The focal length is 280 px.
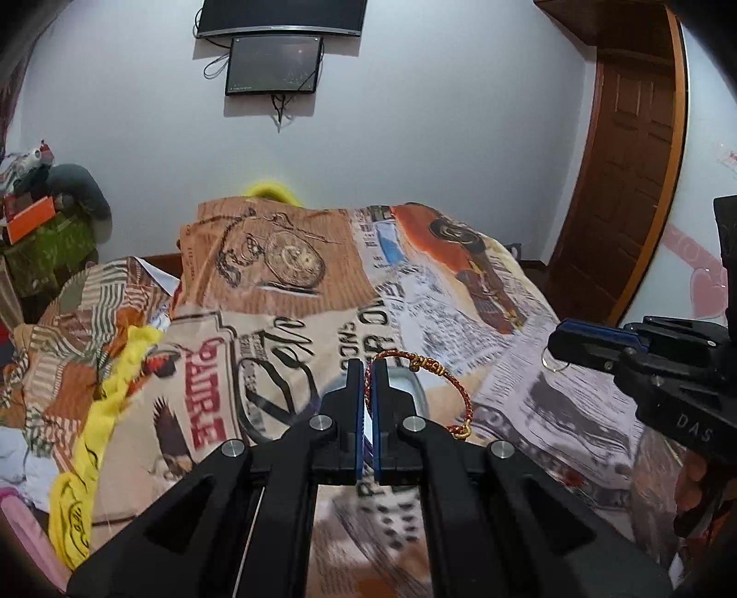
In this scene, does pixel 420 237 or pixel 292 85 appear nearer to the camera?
pixel 420 237

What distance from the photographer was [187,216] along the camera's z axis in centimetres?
114.8

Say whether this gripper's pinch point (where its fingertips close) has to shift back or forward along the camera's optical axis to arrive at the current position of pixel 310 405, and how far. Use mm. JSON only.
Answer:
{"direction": "forward", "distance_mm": 125}

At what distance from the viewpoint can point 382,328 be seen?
1.161 ft

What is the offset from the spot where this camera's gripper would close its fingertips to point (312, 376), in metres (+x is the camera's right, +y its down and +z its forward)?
(-0.057, 0.047, 0.145)

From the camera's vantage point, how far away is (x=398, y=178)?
1.37 m

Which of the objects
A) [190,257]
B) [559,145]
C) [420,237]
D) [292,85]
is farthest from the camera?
[559,145]

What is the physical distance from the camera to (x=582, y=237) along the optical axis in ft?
5.21

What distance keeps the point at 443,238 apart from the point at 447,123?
977mm

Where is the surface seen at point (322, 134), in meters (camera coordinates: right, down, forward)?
(-0.219, -0.753, 1.143)

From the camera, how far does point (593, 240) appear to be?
4.914ft

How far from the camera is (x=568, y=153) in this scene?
1.52 m

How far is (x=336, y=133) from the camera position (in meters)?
1.16

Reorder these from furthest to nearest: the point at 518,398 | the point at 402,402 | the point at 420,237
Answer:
the point at 420,237 → the point at 518,398 → the point at 402,402

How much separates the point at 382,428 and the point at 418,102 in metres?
1.49

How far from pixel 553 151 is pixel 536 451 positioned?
208.3 cm

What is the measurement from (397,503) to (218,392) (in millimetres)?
188

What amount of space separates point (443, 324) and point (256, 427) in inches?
10.57

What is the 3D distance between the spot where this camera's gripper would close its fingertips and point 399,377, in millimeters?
147

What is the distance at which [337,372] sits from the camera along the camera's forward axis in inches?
11.48

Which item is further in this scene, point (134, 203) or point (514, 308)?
point (134, 203)

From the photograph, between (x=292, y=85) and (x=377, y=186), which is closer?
(x=292, y=85)

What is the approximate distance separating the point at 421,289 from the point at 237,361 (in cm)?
29.6

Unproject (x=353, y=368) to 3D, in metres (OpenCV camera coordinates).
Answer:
(-0.006, 0.029, 0.113)

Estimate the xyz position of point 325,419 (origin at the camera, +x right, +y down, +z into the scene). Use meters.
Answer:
(-0.013, 0.038, 0.080)

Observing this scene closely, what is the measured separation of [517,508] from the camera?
0.144ft

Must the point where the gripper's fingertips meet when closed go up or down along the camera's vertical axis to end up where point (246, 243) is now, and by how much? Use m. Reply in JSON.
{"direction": "up", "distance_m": 0.132}
